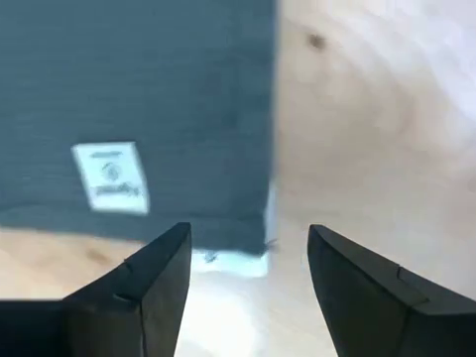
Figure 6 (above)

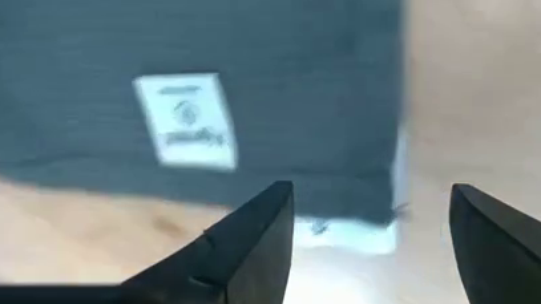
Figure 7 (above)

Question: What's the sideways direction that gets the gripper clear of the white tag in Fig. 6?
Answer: Right

